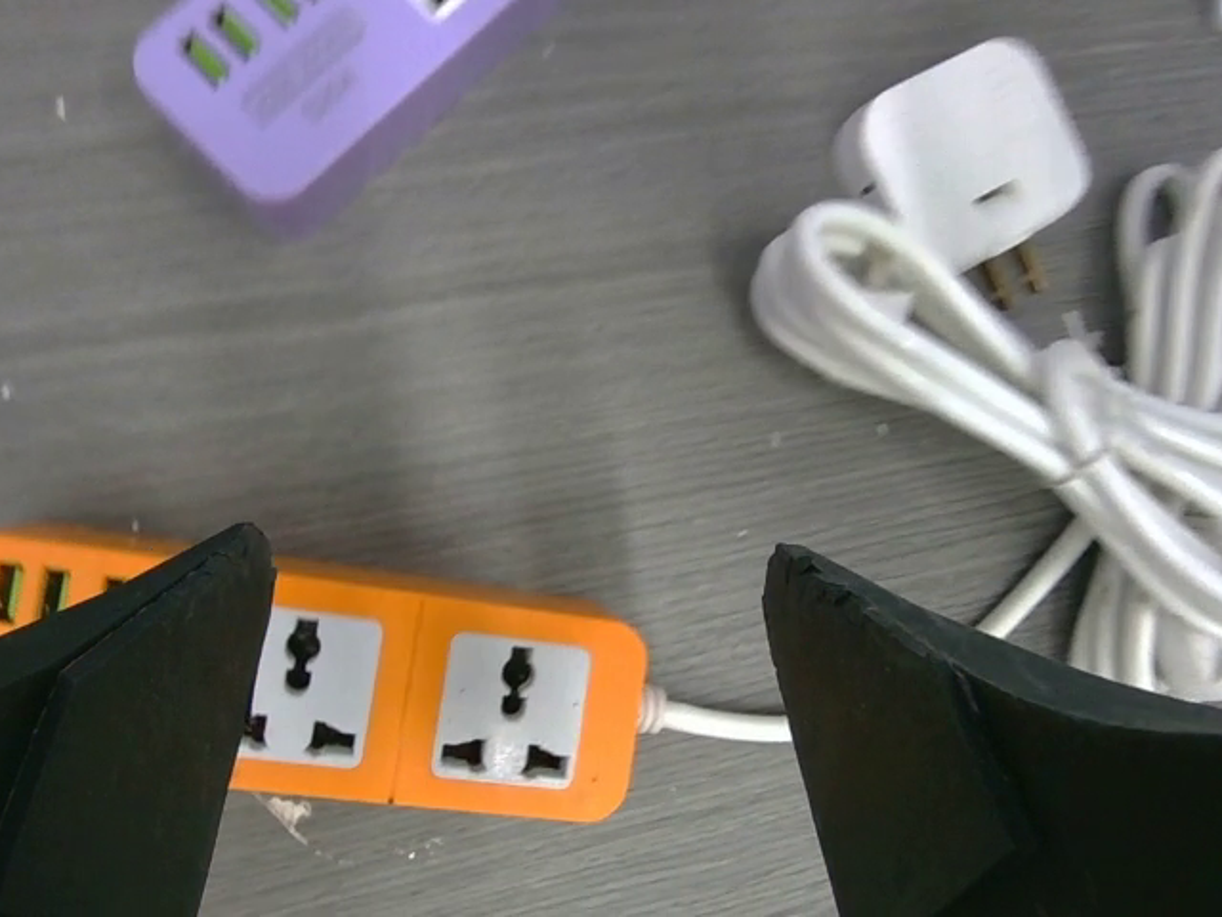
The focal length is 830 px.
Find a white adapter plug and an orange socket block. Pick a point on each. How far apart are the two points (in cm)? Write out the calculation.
White adapter plug: pixel (959, 151), depth ≈ 23.5 cm
Orange socket block: pixel (14, 574), depth ≈ 17.6 cm
Offset in the image plane ≈ 26.0 cm
Depth offset = 23.5 − 17.6 = 5.9 cm
Straight-line distance = √(offset in the image plane² + depth offset²) = √(26.0² + 5.9²) = 26.7 cm
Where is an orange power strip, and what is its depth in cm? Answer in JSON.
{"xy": [447, 696], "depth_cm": 18.9}
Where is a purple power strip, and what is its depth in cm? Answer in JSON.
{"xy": [300, 86], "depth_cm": 18.9}
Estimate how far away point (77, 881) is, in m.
0.085
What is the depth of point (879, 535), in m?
0.244
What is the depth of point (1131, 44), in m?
0.266
